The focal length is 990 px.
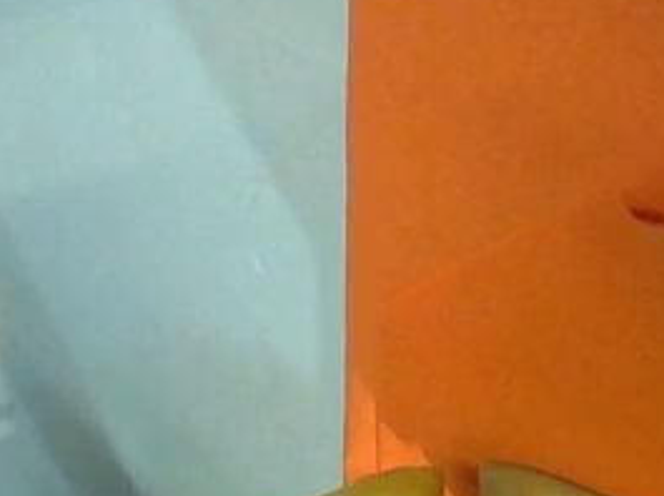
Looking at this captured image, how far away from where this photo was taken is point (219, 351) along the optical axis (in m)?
0.14

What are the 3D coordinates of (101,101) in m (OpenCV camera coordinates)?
(-0.032, -0.021, 0.140)

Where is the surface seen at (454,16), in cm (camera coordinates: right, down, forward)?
(1.0, -1.8, 7.5)

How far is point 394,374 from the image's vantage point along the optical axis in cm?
9.9

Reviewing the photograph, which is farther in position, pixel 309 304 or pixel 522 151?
pixel 309 304

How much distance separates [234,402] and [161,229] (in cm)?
2.5

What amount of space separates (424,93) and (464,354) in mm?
24

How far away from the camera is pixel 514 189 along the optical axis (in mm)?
77

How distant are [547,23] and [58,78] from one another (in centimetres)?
10.0

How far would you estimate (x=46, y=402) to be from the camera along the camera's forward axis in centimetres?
21.6

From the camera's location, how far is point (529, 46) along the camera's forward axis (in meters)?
0.07

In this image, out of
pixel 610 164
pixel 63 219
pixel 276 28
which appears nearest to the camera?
pixel 610 164

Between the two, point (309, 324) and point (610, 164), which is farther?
point (309, 324)

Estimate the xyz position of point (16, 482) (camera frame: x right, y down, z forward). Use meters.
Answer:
(-0.079, 0.059, 0.266)

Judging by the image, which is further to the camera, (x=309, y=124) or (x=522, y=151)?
(x=309, y=124)

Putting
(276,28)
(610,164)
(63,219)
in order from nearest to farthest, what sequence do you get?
(610,164) → (276,28) → (63,219)

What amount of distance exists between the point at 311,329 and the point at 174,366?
0.04 m

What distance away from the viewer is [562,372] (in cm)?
7.9

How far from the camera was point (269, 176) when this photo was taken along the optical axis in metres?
0.11

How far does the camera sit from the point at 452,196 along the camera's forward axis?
0.08 m

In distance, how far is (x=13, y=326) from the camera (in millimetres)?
218

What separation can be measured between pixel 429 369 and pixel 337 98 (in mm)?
27
